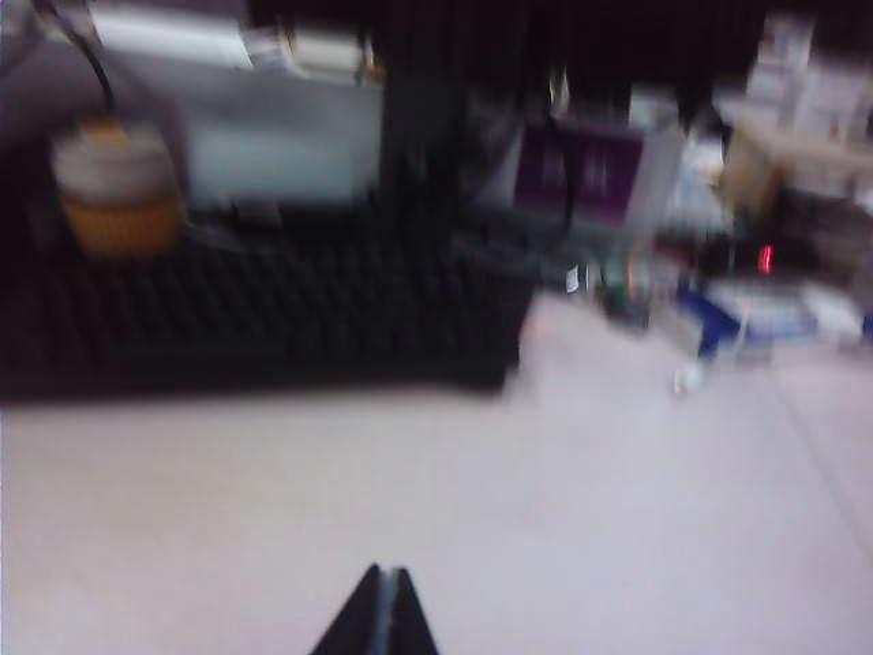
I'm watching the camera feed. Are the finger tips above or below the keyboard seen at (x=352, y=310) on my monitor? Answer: below
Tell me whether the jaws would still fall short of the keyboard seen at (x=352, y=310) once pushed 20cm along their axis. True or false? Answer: true
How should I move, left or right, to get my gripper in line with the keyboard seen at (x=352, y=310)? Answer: left
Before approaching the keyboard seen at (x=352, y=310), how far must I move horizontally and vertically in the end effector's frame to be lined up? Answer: left 6.4cm and down 12.7cm
